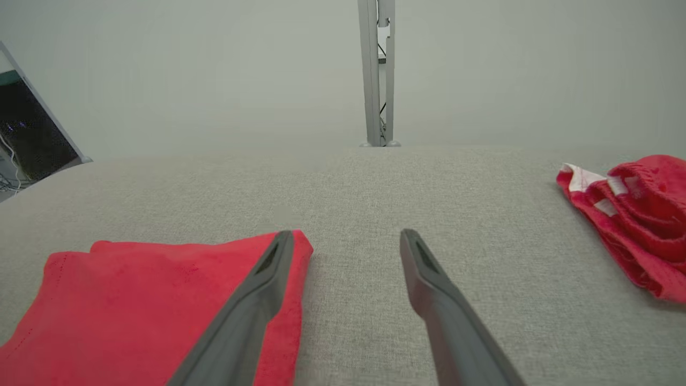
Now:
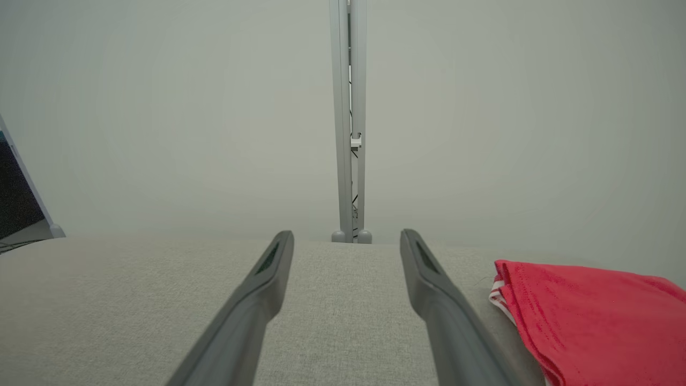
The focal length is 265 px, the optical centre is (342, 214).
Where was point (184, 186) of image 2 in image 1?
[200, 104]
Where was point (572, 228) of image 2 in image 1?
[629, 130]
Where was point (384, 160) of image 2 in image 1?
[417, 54]
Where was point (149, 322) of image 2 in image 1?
[188, 220]
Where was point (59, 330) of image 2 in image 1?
[104, 232]
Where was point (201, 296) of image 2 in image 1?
[235, 196]
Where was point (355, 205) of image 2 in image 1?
[382, 117]
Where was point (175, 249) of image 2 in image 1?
[202, 160]
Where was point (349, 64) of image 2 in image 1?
out of view
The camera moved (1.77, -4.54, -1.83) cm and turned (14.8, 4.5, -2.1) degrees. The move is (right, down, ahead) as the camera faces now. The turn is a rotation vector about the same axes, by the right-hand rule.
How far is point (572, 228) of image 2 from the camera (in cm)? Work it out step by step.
Match in image 1: (629, 130)
Lens distortion: too large to triangulate
Estimated depth: about 64.1 cm
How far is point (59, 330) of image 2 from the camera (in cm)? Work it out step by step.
Match in image 1: (104, 232)
Lens distortion: too large to triangulate
Estimated depth: about 27.0 cm
